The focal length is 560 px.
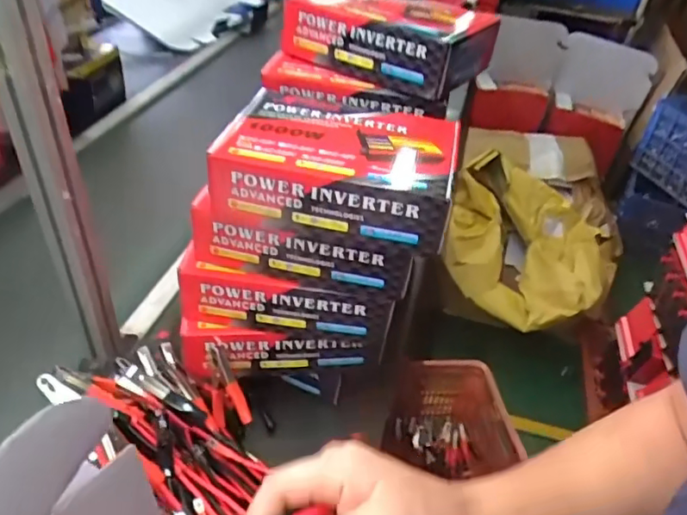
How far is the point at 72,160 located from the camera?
0.637 meters

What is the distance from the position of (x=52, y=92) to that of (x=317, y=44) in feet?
1.242

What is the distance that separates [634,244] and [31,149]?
6.763ft

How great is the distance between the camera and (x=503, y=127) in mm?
2356

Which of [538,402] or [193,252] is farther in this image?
[538,402]

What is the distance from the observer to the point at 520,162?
217.6 centimetres

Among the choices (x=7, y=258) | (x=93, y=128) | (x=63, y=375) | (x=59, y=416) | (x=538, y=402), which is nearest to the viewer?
(x=59, y=416)

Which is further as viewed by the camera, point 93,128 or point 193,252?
point 93,128

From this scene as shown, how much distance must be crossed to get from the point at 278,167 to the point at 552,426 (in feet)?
4.868

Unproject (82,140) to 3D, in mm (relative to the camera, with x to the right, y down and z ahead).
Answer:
(-759, -340, 1638)

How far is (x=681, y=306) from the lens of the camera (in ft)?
4.263

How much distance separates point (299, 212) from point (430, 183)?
0.473ft

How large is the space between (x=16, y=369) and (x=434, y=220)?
3.125 ft

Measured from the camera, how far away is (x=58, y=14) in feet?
4.498

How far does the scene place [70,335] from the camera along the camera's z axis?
45.87 inches

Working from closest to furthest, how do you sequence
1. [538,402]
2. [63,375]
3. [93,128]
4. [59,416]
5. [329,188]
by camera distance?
[59,416], [329,188], [63,375], [93,128], [538,402]

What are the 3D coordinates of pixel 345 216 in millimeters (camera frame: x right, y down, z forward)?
(2, -44, 602)

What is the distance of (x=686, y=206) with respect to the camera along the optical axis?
210.4cm

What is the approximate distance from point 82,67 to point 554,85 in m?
1.819

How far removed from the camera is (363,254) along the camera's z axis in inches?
25.14

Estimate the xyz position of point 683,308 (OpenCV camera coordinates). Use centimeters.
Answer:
(77.8, 11.7, 128.9)

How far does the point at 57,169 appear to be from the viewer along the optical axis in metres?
0.622

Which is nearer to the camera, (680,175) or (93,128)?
(93,128)
